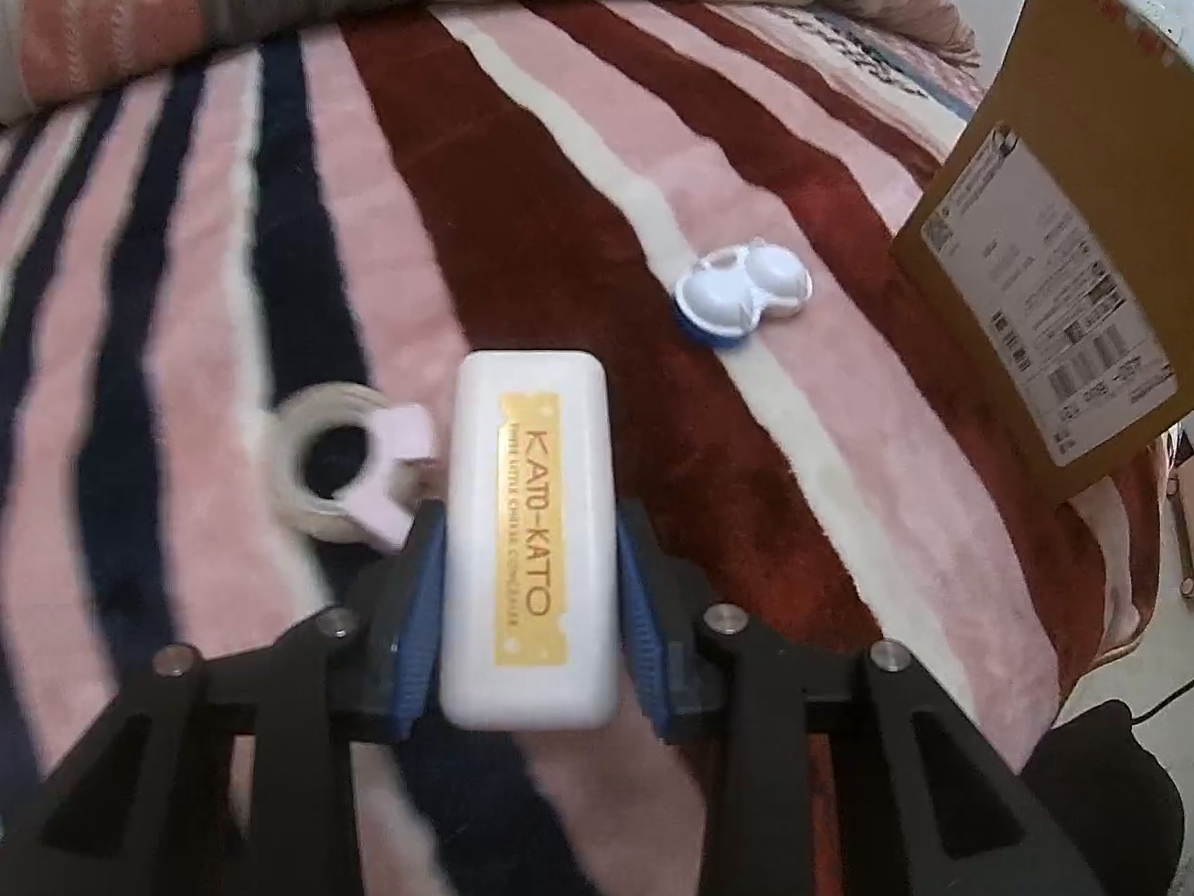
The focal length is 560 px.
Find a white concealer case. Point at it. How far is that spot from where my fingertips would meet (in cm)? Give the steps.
Where the fingertips would meet: pixel (529, 517), depth ≈ 13.1 cm
White concealer case: pixel (529, 635), depth ≈ 9.9 cm
Forward = object depth − fingertip depth = 9.9 − 13.1 = -3.2 cm
Right of the fingertips ≈ 0.0 cm
Down from the fingertips ≈ 1.6 cm
Straight-line distance = √(forward² + right² + down²) = √((-3.2)² + 0.0² + 1.6²) = 3.6 cm
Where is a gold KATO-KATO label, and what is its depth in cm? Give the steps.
Pixel: (529, 437)
Edge pixels: (497, 528), (562, 528)
Apparent span = 562 − 497 = 65 px
Real span ≈ 1.3 cm
Distance = focal length × real span / apparent span = 560 × 1.3 / 65 = 11.2 cm
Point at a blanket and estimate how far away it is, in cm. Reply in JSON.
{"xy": [52, 350], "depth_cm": 15.9}
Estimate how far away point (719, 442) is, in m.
0.16
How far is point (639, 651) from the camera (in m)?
0.09
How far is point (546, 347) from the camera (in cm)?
17.7
